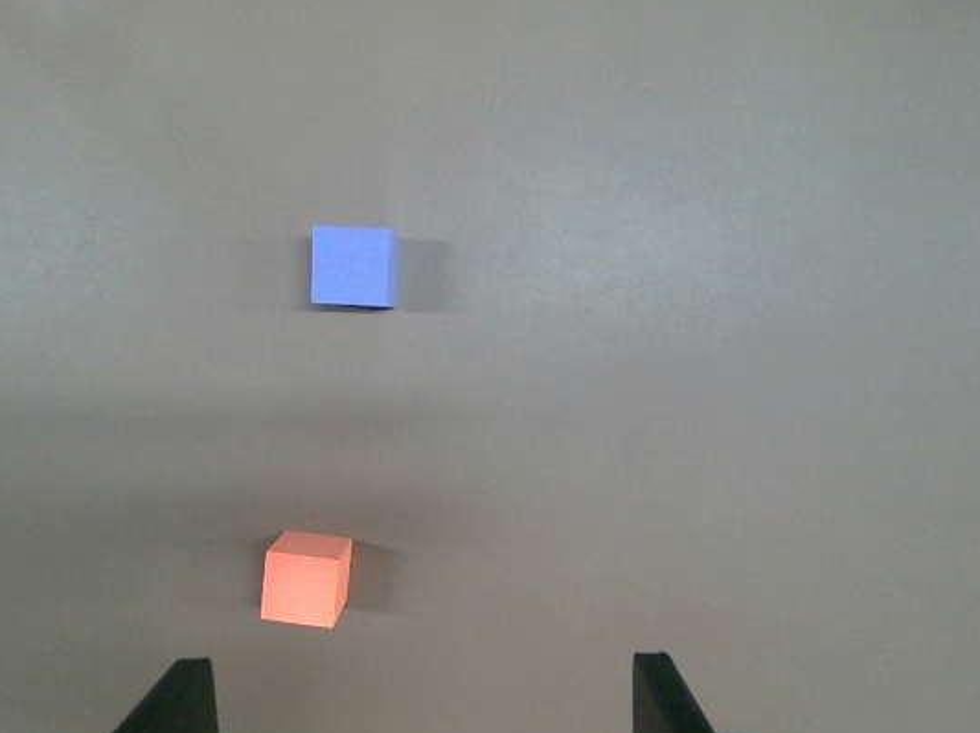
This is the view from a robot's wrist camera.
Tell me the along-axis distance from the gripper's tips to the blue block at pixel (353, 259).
403 millimetres
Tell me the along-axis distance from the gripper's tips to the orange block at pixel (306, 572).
410 millimetres
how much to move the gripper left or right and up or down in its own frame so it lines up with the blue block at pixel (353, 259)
76 millimetres to the left / 129 millimetres up
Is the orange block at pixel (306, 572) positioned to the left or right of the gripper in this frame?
Left
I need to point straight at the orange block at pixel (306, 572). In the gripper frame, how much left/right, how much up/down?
121 millimetres to the left / 123 millimetres down
